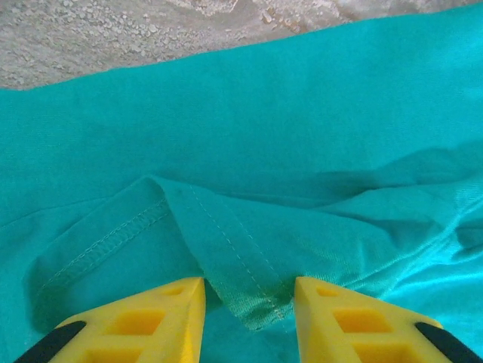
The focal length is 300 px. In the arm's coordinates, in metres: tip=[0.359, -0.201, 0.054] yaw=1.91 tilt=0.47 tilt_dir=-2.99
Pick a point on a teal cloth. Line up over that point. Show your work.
Teal cloth: at (319, 154)
Going straight down, the gripper lands at: (249, 293)
Offset right in the image ≈ 0.029 m
Offset up in the image ≈ 0.046 m
Image right, in the arm's axes = (cos(yaw), sin(yaw)) = (cos(1.91), sin(1.91)) = (-0.333, 0.943)
Image up, in the arm's axes = (-sin(yaw), cos(yaw)) = (-0.943, -0.333)
Move = offset right · image right + offset up · image up = 0.029 · (-0.333, 0.943) + 0.046 · (-0.943, -0.333) = (-0.053, 0.012) m
New position = tip + move = (0.359, -0.201) + (-0.053, 0.012) = (0.306, -0.189) m
Length of the move = √((-0.053)² + 0.012²) = 0.054 m
Lined up to begin with (within 0.02 m)? 0.054 ≥ 0.02, so no
